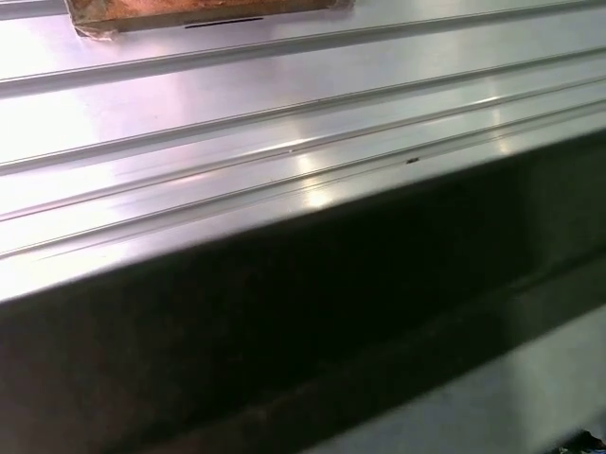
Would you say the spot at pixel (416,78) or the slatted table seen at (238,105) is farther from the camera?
It would be the spot at pixel (416,78).
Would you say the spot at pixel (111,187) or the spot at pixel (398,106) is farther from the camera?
It would be the spot at pixel (398,106).
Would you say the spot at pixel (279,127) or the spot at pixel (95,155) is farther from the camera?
It would be the spot at pixel (279,127).
